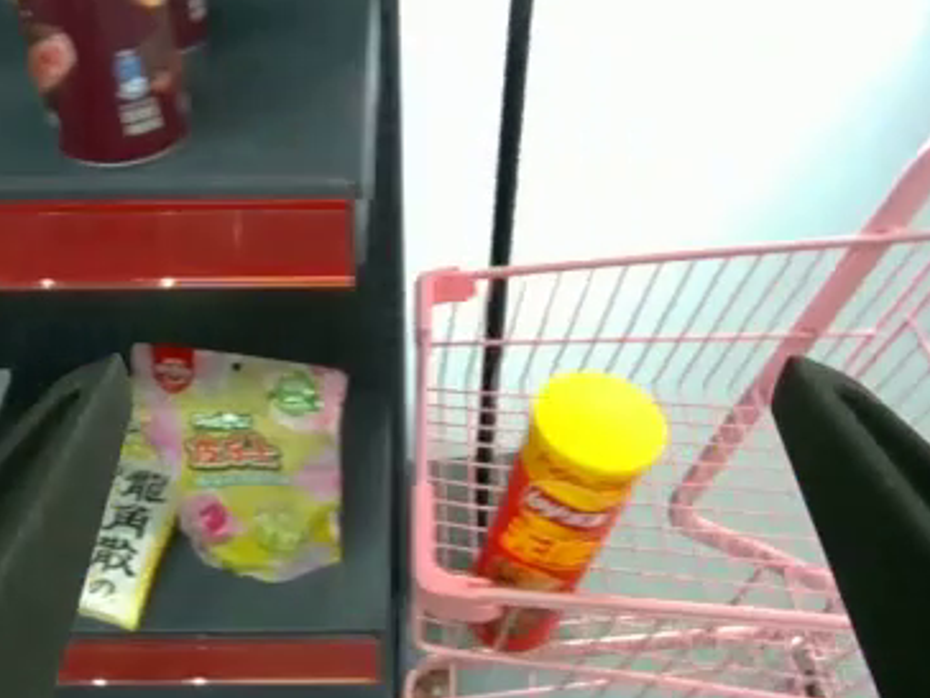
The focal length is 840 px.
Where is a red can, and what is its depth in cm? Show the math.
Location: (106, 57)
Edges: (29, 65), (172, 40)
Apparent span = sqrt((172 - 29)^2 + (65 - 40)^2) = 145 px
Real span: about 6.3 cm
Depth = focal length * real span / apparent span = 840 * 6.3 / 145 = 36.5 cm
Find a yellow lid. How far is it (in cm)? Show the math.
Location: (599, 418)
Edges: (539, 393), (660, 454)
Apparent span = sqrt((660 - 539)^2 + (454 - 393)^2) = 136 px
Real span: about 6.9 cm
Depth = focal length * real span / apparent span = 840 * 6.9 / 136 = 42.6 cm
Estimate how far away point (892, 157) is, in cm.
215.4
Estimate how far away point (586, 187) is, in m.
2.092
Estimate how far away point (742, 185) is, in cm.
209.0
